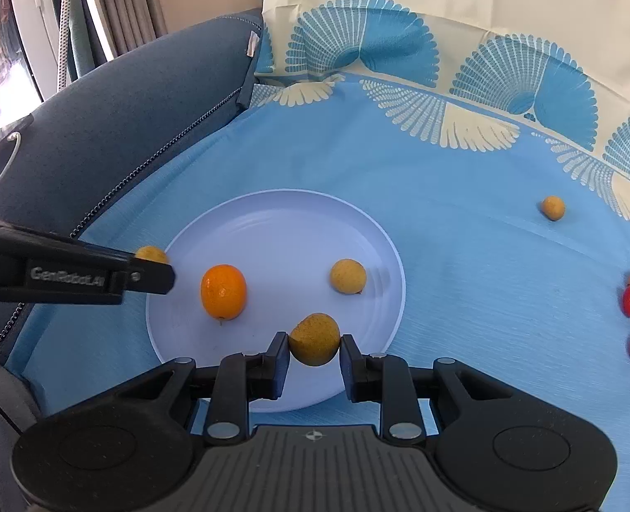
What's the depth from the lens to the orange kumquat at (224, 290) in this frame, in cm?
20.7 centimeters
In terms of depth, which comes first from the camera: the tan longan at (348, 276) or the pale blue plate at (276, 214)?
The tan longan
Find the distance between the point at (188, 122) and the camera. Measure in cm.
37.7 centimeters
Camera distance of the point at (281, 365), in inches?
4.2 inches
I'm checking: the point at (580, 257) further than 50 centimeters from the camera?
No
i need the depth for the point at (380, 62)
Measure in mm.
422 millimeters
